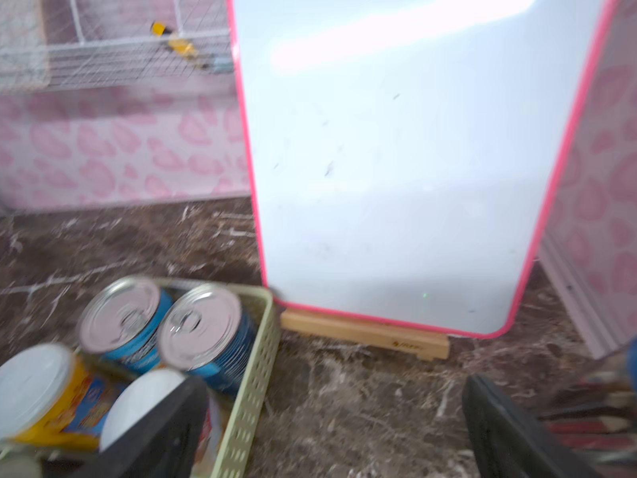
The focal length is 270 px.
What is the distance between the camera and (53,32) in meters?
0.37

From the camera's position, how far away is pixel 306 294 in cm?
32.8

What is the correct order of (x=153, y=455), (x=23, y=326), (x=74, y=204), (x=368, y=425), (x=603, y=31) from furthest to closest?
(x=74, y=204) → (x=23, y=326) → (x=368, y=425) → (x=603, y=31) → (x=153, y=455)

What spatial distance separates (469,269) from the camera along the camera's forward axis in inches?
9.95

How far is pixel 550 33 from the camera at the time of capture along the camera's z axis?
0.580 ft

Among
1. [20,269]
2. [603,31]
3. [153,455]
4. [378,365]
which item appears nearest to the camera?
[153,455]

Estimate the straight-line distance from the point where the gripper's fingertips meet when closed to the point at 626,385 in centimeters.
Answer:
16.0

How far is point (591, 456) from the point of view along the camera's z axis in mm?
152

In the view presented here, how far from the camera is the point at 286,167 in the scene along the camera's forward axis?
0.903 feet

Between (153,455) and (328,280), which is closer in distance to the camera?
(153,455)

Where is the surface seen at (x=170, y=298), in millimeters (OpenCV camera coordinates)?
(-174, 66, 326)

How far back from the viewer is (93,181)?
0.63m

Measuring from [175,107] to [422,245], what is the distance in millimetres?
499

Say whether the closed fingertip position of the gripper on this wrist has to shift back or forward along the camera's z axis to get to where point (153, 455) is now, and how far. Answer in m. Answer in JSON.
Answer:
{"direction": "back", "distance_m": 0.022}

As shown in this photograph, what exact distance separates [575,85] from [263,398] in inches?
15.77

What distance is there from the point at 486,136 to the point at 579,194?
0.35 meters

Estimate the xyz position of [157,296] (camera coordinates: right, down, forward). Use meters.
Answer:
(-0.177, 0.059, 0.305)

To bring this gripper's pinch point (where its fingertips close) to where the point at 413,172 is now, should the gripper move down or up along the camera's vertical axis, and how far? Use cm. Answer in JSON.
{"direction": "up", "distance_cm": 10.7}

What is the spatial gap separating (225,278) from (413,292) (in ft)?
1.01

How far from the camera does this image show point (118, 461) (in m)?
0.06

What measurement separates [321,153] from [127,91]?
0.45m

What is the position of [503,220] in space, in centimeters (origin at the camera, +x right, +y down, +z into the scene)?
(16.4, -1.5, 22.8)

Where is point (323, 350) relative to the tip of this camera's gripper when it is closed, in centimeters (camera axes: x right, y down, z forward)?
(0.2, 8.5, 25.7)

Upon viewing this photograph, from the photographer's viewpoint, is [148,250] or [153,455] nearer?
[153,455]

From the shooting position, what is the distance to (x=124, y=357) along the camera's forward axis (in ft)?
0.94

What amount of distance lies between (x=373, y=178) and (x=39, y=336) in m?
0.56

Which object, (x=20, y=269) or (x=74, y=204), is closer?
(x=20, y=269)
